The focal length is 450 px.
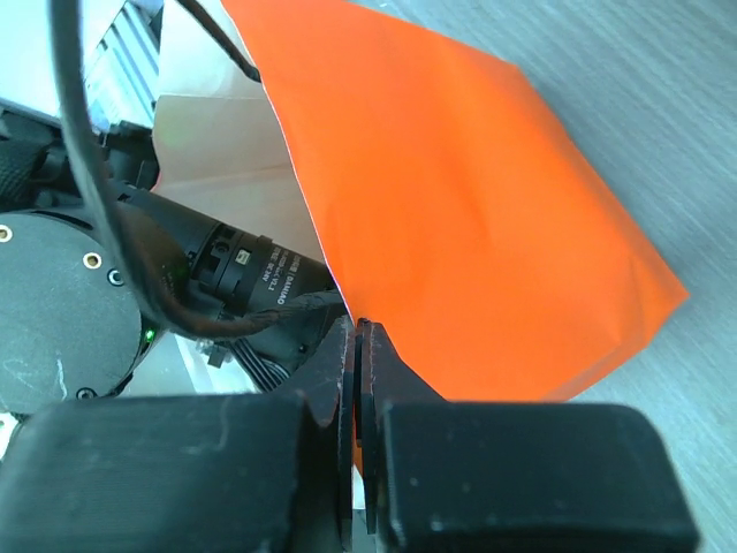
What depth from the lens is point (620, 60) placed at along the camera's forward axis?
343 mm

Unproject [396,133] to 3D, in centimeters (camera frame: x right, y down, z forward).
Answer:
(1.1, -6.0, 18.8)

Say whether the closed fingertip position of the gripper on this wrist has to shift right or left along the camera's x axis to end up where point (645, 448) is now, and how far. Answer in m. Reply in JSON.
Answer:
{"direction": "right", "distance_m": 0.023}

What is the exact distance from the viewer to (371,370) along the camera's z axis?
0.098 meters

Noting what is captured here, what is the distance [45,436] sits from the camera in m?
0.033

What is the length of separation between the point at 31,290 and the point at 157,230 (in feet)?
0.167

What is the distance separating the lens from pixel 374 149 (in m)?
0.175

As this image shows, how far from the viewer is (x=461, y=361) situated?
0.551 feet

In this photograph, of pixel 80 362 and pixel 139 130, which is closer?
pixel 80 362

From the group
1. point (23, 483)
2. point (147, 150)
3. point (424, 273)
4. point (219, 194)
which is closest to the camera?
point (23, 483)

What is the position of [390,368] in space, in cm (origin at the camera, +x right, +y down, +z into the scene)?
(0.5, 2.0, 9.9)

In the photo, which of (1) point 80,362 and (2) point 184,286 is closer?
(1) point 80,362

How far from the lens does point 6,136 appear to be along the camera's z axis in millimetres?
173

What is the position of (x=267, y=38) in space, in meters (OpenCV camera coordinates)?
(-0.037, -0.086, 0.163)

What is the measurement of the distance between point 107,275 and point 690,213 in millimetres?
364

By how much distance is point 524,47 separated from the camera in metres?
0.377

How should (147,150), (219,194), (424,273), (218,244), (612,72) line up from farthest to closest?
(147,150) > (612,72) > (219,194) > (218,244) > (424,273)

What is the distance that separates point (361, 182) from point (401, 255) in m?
0.031

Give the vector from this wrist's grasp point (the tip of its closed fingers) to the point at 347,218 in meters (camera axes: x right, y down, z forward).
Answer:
(-0.005, -0.038, 0.006)

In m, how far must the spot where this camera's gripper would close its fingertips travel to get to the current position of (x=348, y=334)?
0.024

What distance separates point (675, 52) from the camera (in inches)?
12.81

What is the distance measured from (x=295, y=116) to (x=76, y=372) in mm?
103

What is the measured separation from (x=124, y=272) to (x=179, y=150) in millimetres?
174

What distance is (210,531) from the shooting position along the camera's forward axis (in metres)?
0.029

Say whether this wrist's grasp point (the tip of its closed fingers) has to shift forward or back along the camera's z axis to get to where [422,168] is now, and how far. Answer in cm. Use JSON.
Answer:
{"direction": "forward", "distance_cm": 4.1}
